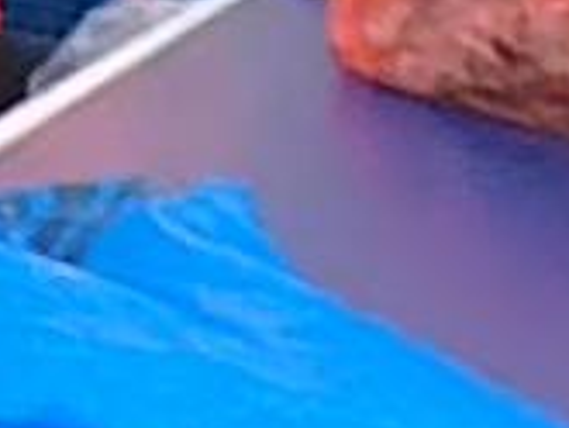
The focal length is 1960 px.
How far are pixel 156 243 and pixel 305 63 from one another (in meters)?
0.500

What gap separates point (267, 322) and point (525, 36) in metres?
0.521

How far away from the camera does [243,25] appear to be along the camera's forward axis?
1219 millimetres

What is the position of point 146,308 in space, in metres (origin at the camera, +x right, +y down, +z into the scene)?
(-0.038, 0.026, 0.547)

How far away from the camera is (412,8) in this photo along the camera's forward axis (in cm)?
118.2

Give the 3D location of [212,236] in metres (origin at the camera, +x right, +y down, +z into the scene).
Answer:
(-0.027, 0.008, 0.740)

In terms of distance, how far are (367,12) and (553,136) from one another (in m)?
0.142

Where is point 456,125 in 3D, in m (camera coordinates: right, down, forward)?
(0.105, -0.054, 1.196)

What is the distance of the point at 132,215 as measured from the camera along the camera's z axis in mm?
767

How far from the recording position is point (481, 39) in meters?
1.156

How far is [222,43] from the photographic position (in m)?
1.212

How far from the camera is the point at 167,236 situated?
2.415 ft

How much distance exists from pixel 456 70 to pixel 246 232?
0.436m

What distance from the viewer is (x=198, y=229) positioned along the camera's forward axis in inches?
29.24

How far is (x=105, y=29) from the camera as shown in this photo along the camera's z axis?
4.560ft

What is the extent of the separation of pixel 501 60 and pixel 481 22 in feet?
0.087

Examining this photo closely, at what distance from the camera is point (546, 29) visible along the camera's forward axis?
3.724 feet
